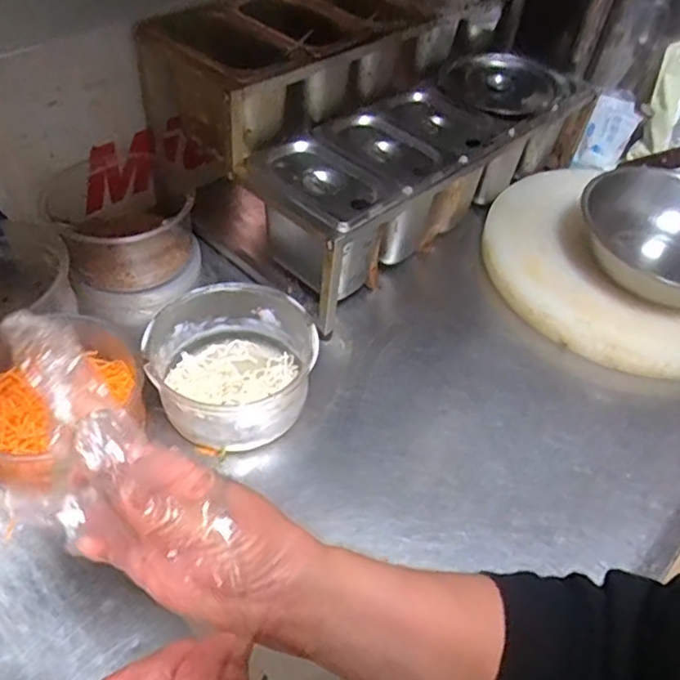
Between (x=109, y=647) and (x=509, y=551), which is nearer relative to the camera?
(x=109, y=647)

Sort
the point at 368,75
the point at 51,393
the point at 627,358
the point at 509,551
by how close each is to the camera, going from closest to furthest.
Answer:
1. the point at 51,393
2. the point at 509,551
3. the point at 627,358
4. the point at 368,75

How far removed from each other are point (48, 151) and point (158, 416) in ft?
1.16

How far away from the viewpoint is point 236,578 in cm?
31.0

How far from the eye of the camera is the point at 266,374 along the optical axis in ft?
2.43

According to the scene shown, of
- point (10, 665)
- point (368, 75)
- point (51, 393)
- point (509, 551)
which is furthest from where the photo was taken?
point (368, 75)

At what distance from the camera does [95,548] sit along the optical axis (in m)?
0.34

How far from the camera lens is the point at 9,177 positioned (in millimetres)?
748

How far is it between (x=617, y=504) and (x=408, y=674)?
0.43 metres

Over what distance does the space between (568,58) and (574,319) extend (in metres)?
0.54

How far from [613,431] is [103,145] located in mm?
723

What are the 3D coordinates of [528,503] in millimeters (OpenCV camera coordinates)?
(197, 172, 662)

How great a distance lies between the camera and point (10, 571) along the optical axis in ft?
1.86

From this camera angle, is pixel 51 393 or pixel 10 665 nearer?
pixel 51 393

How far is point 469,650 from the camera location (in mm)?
335

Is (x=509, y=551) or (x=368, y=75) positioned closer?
(x=509, y=551)

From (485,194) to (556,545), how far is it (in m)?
0.55

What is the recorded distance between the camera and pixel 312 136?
0.82 meters

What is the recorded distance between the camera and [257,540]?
31.9cm

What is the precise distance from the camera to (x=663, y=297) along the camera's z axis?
80.8 centimetres

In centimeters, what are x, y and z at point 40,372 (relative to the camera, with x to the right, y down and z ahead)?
(-15.2, 1.6, 32.0)

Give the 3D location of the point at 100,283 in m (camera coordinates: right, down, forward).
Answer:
(-0.292, -0.069, 0.771)

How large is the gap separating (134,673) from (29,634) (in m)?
0.31
